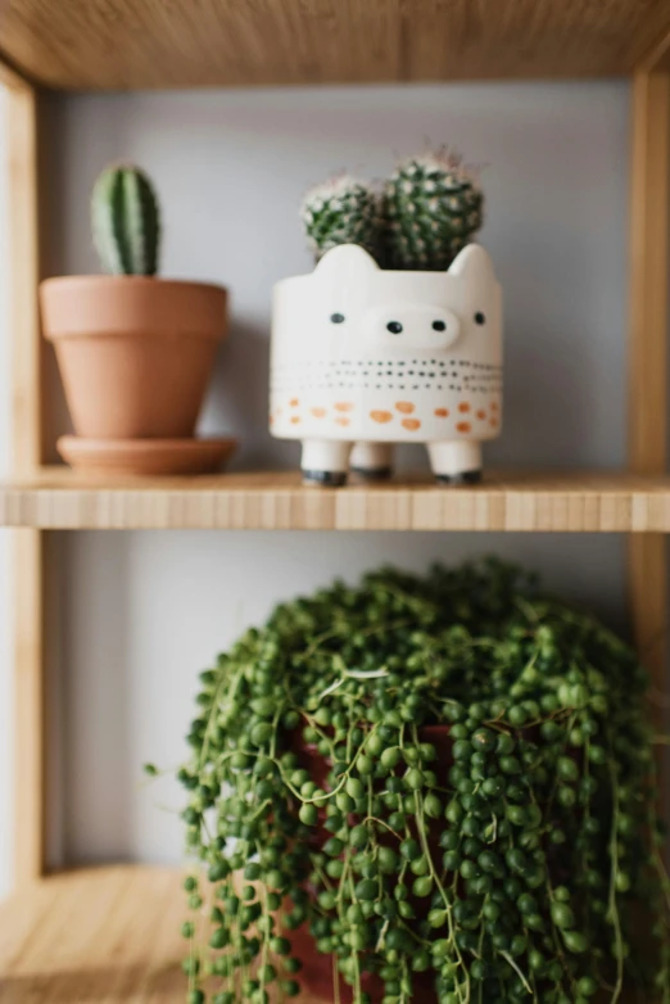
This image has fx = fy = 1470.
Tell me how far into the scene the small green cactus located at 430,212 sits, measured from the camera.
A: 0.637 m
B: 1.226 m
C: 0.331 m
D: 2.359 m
A
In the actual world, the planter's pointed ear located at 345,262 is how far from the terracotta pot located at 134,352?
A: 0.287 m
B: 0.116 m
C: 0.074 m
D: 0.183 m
B
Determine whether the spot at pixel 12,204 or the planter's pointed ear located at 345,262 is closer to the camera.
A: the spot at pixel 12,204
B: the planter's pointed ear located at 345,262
B
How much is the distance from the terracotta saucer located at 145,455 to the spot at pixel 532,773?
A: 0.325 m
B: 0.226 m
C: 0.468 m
B
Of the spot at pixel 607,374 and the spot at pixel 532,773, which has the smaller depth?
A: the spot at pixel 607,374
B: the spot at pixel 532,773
B
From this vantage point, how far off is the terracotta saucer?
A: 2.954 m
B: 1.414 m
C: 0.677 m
C
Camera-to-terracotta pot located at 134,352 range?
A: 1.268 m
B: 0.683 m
B
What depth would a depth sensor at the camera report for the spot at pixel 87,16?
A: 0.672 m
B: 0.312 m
A
